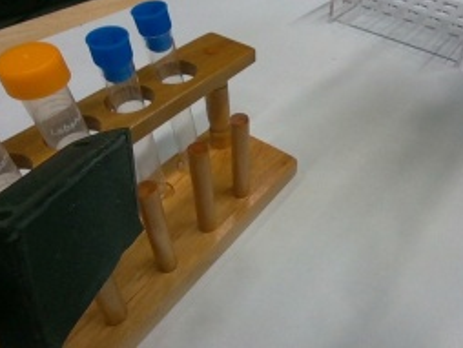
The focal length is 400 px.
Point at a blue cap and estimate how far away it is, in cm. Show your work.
Position in the image: (108, 40)
Opposite edges: (105, 28), (117, 81)
Span in the image = sqrt((117 - 105)^2 + (81 - 28)^2) = 54 px
Actual span: about 2.2 cm
Distance = focal length * actual span / span in the image = 400 * 2.2 / 54 = 16.3 cm
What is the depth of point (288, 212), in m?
0.245
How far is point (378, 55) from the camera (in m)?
0.402
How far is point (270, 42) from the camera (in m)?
0.412
